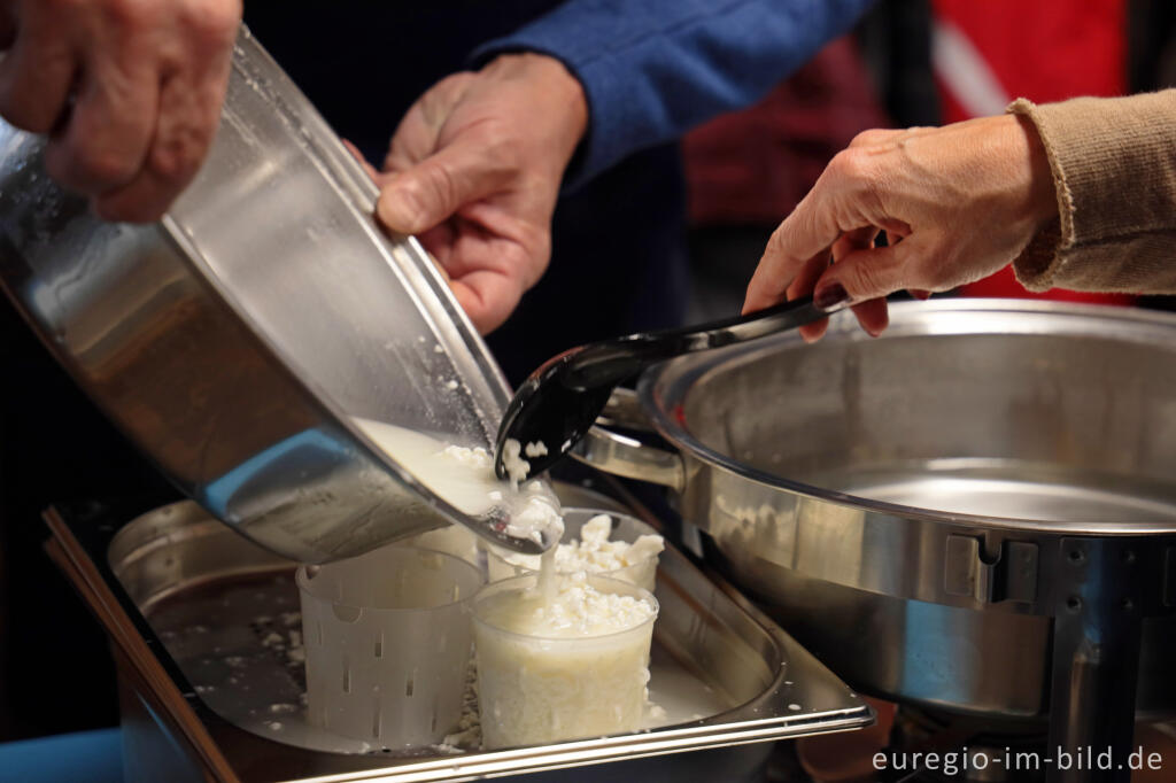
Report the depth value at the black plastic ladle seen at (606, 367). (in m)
The camera is 0.974 m from the black plastic ladle seen at (606, 367).
